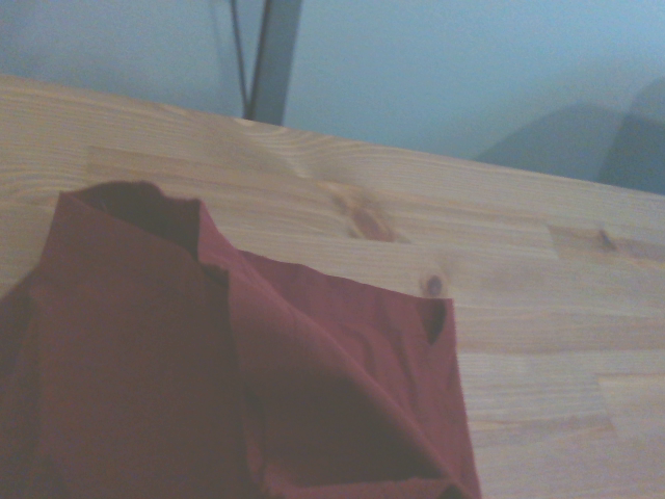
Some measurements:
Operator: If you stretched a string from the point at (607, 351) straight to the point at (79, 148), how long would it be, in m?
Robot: 0.390 metres
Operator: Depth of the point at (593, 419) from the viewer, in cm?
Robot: 43.2 centimetres
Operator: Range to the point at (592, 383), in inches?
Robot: 17.7 inches
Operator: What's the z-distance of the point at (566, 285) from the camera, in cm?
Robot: 49.0 centimetres
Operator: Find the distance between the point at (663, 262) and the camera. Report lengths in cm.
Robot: 56.3 centimetres
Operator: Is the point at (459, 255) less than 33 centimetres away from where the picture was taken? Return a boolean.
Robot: false
